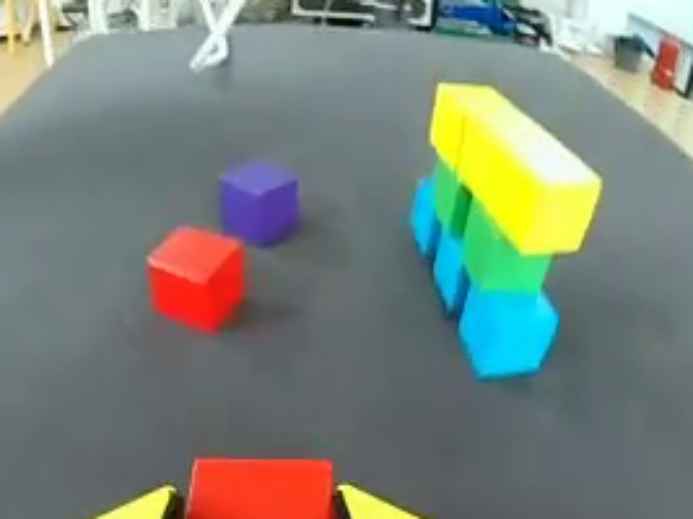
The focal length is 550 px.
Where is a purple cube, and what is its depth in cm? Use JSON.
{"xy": [255, 190], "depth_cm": 27.2}
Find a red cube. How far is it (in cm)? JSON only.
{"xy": [193, 263], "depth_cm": 22.8}
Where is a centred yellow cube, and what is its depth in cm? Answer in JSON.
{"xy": [533, 185], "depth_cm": 17.4}
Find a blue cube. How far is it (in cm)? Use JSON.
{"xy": [510, 328], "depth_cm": 20.7}
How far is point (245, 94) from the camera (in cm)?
45.9
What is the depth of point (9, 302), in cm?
25.0
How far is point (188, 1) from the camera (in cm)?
347.3
